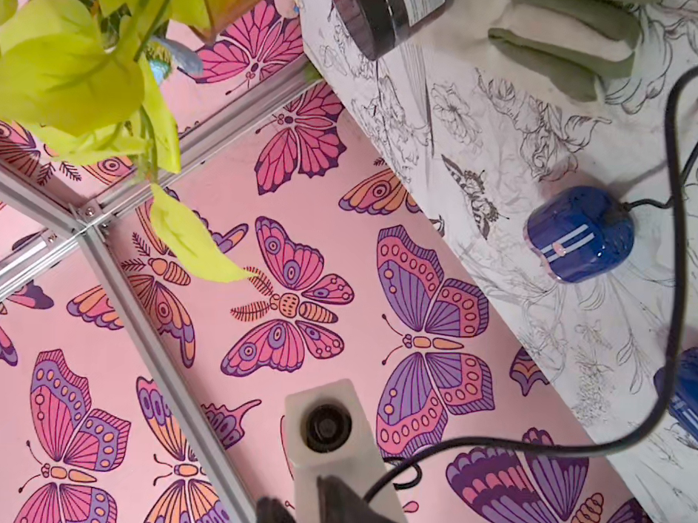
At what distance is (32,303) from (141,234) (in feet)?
0.598

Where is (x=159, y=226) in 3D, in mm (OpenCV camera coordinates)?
(-70, -12, 176)

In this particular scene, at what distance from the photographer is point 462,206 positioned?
1.722 ft

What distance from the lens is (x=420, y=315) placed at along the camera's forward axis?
697 millimetres

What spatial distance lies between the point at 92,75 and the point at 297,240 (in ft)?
1.833

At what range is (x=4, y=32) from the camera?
0.572 ft

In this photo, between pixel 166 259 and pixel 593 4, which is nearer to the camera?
pixel 593 4

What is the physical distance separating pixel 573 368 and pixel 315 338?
0.321 metres

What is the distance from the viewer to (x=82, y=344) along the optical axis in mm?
678

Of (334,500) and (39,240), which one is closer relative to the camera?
(334,500)

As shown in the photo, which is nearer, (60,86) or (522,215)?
(60,86)

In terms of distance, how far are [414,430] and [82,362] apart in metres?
0.470

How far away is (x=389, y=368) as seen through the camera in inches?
26.80

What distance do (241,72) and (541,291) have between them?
47.7cm

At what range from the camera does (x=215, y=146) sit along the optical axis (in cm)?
73.7

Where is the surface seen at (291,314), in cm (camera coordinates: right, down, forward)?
(-8.5, 7.0, 69.6)

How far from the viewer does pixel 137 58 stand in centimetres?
19.6

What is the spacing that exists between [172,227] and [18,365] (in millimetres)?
667

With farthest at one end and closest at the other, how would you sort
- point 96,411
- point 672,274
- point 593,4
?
point 96,411
point 672,274
point 593,4

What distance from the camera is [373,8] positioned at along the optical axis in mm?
309

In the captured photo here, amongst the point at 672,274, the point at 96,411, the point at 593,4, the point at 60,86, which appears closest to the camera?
the point at 60,86

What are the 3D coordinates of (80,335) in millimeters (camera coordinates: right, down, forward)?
(-388, 100, 681)

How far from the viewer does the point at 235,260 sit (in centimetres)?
71.3
